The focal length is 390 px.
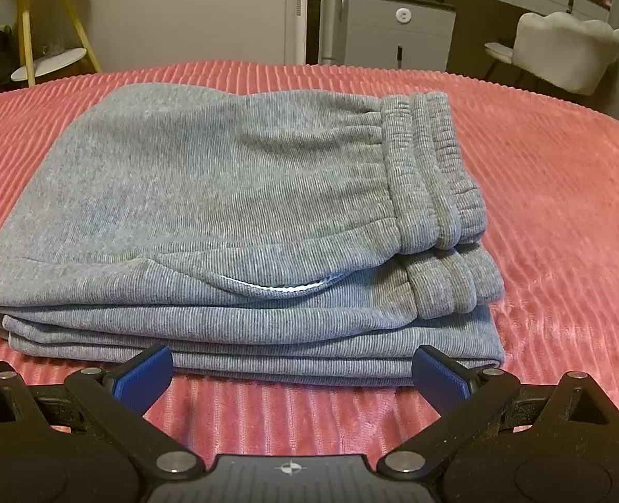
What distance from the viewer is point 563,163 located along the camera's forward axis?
39.2 centimetres

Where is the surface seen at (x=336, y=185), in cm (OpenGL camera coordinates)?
(1.5, 3.7, -21.2)

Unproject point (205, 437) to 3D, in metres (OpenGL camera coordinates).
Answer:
(-0.048, -0.088, -0.164)

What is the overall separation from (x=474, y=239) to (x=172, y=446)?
17.5cm

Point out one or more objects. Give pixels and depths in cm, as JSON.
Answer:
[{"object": "pants", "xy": [229, 228], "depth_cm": 21.0}]

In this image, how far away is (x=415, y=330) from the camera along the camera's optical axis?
0.186m

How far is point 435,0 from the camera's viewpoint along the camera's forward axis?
47.94 inches

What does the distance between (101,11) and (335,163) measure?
1973mm

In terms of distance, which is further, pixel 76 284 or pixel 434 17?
pixel 434 17

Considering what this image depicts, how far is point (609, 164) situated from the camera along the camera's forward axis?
0.414m

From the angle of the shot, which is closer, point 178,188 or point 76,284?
point 76,284

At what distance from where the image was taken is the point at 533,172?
1.196 ft

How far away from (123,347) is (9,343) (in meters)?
0.079

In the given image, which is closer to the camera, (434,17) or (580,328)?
(580,328)

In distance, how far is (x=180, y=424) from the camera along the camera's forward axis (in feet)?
0.546

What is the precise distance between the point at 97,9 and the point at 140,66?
1.346 feet

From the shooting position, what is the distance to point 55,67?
1340mm

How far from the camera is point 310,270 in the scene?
6.94 inches
